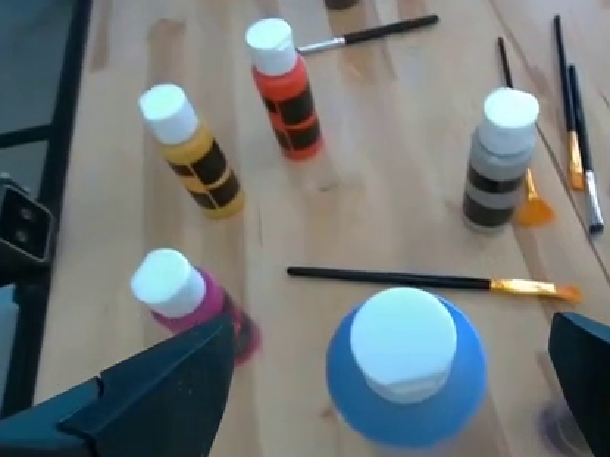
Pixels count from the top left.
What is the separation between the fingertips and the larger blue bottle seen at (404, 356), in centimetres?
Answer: 1.1 cm away.
